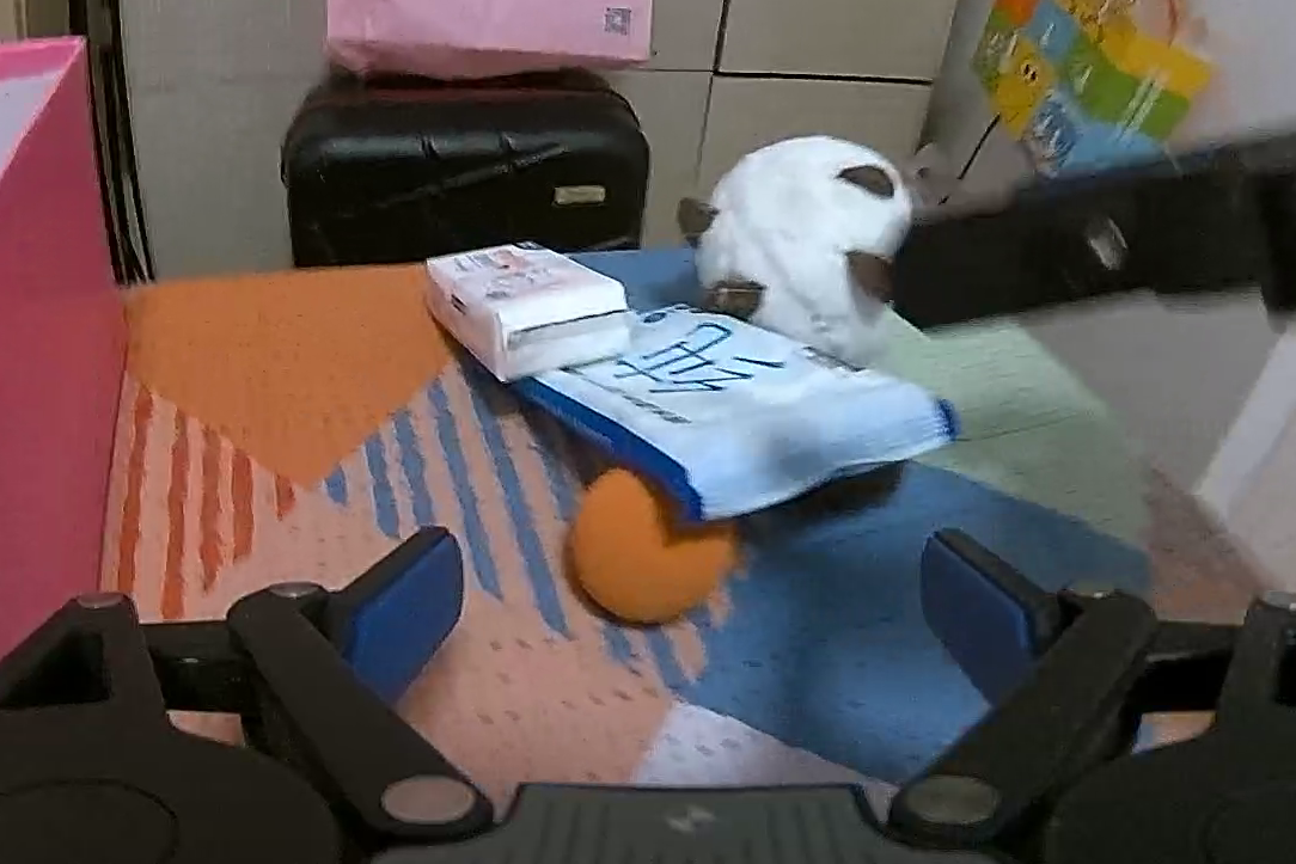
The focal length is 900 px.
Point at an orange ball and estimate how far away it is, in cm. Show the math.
Location: (645, 564)
Edge pixels: (574, 519), (711, 592)
Size in the image = sqrt((711 - 574)**2 + (592 - 519)**2) = 155 px
True size ~ 3.7 cm
Depth = focal length * true size / size in the image = 900 * 3.7 / 155 = 21.5 cm
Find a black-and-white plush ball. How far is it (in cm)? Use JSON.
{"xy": [796, 240], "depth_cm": 26.9}
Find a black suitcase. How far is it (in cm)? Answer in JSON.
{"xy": [398, 170], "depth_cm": 76.7}
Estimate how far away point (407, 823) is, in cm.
5.7
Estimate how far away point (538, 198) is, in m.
0.820
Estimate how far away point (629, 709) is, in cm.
19.4
